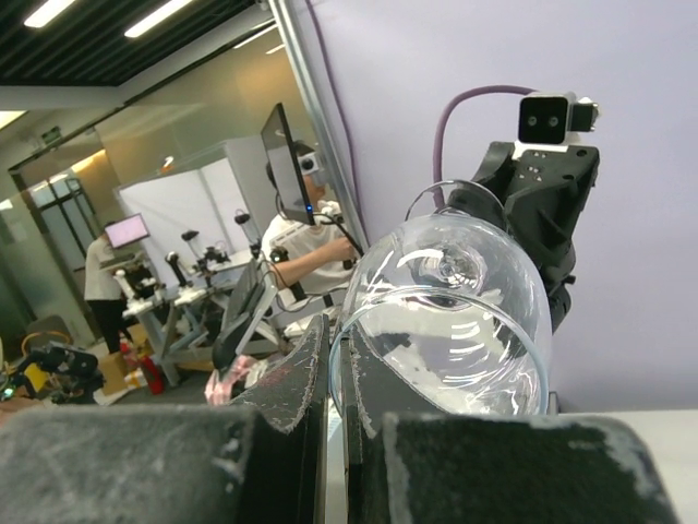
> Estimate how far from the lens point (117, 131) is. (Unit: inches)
173.8 in
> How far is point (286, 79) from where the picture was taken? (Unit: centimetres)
372.0 cm
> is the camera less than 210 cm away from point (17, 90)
No
